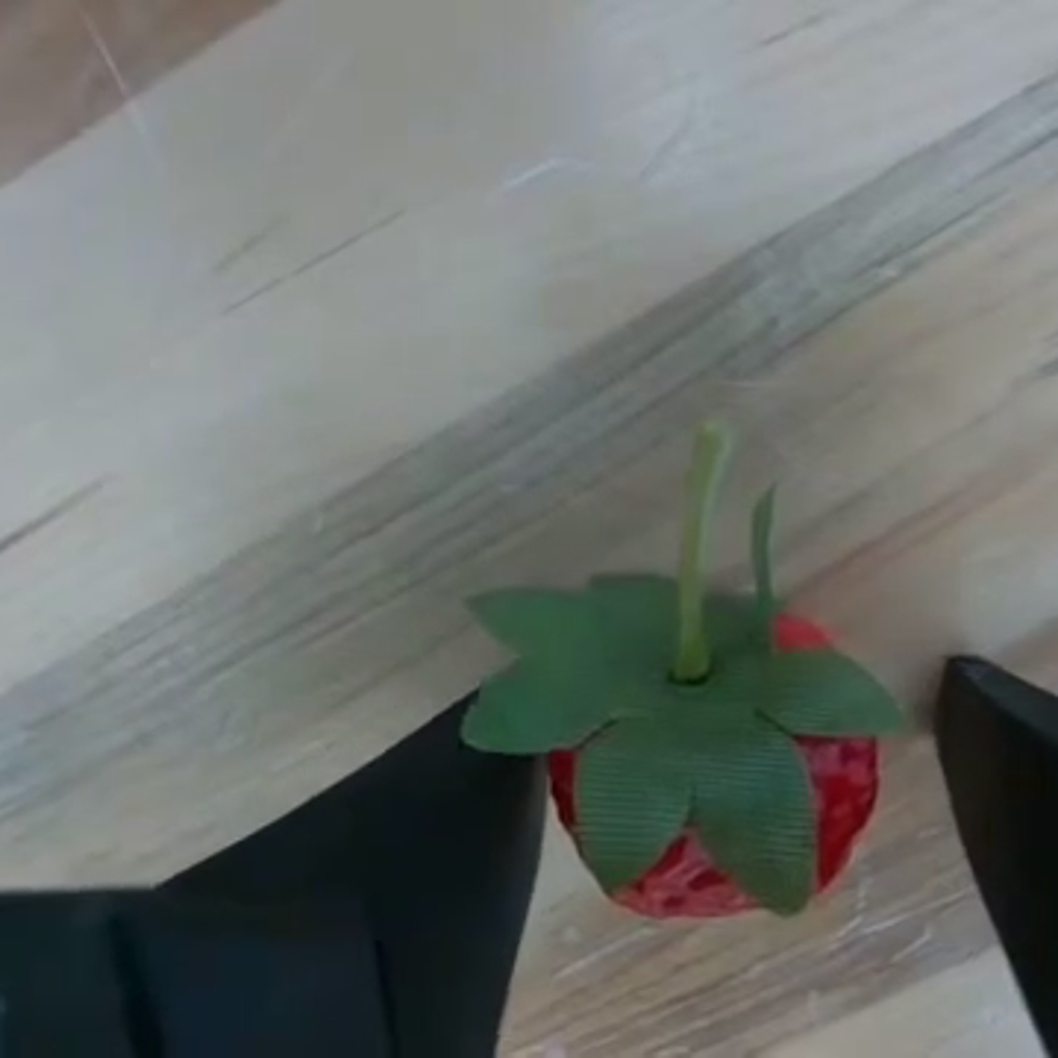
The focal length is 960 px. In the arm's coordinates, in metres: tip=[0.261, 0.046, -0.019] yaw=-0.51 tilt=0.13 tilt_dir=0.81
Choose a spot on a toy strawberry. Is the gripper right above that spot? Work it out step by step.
Toy strawberry: pixel (697, 715)
Where the gripper would land: (740, 705)
Offset right in the picture ~ -0.006 m
Offset up in the picture ~ 0.005 m
Picture right, in the arm's axes = (cos(yaw), sin(yaw)) = (cos(-0.51), sin(-0.51)) = (0.873, -0.488)
Picture up, in the arm's axes = (-sin(yaw), cos(yaw)) = (0.488, 0.873)
Move = offset right * picture right + offset up * picture up = -0.006 * (0.873, -0.488) + 0.005 * (0.488, 0.873) = (-0.003, 0.007) m
New position = tip + move = (0.261, 0.046) + (-0.003, 0.007) = (0.258, 0.053) m
Distance to move = sqrt((-0.003)**2 + 0.007**2) = 0.008 m
Lined up (within 0.02 m)? 0.008 < 0.02, so yes
